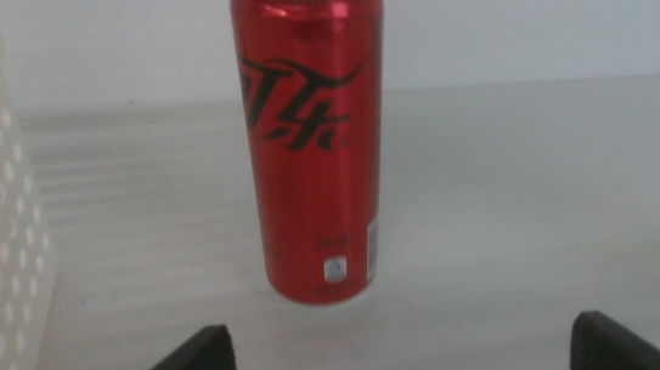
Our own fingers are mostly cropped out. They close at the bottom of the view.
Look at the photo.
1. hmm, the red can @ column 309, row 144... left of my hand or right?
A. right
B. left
B. left
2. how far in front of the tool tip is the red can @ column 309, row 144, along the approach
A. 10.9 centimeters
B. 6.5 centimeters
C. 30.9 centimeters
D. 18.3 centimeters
A. 10.9 centimeters
